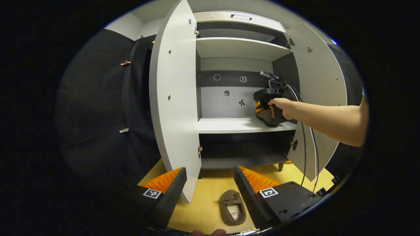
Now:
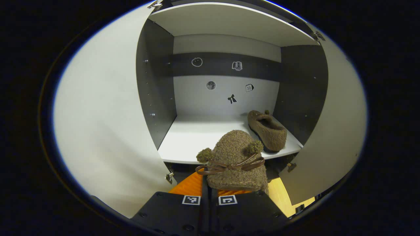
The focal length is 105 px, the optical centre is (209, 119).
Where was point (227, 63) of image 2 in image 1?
[237, 78]
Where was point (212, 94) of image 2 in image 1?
[228, 99]
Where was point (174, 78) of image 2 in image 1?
[201, 88]
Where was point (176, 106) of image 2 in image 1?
[202, 108]
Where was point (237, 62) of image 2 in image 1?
[243, 76]
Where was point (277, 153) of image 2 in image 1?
[277, 127]
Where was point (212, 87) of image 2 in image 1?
[227, 94]
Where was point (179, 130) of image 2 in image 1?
[207, 120]
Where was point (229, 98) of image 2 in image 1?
[239, 102]
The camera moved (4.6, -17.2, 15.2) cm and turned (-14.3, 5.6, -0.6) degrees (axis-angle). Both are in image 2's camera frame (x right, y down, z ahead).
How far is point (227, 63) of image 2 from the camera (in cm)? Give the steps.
In image 1: (237, 78)
Lens distortion: too large to triangulate
Estimated depth: about 36.7 cm
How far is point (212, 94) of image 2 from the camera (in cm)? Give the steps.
In image 1: (228, 99)
Lens distortion: small
With the camera's turn undone = (228, 99) rotated by (14.3, -5.6, 0.6) degrees = (219, 70)
Shift in y = 70 - 94 = -24 px
Pixels from centre = 70 - 119 = -49 px
Depth = (focal length * move down - pixels from centre * move ahead) / shift = (105 * (-17.2) - (-49) * 15.2) / (-24) = (-1806 - (-744.8)) / (-24) = -1061.2 / (-24) = 44.2 cm
